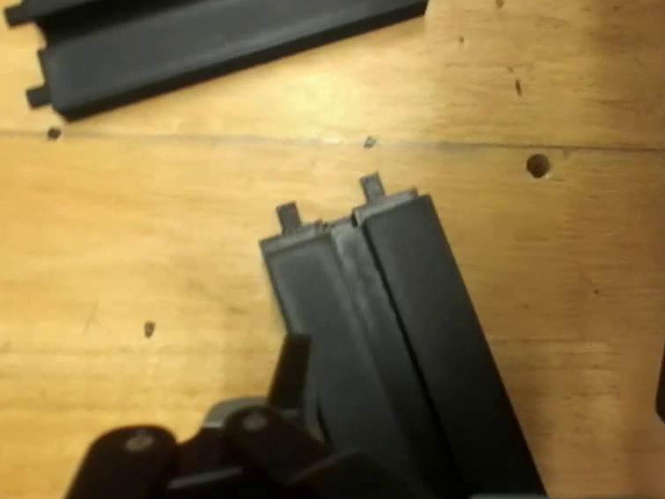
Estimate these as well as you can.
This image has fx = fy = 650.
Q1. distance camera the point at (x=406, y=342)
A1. 23.3 cm

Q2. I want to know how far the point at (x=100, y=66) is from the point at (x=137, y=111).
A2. 2.1 cm

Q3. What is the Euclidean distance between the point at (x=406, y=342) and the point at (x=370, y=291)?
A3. 2.3 cm

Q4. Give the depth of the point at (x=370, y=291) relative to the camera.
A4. 23.6 cm

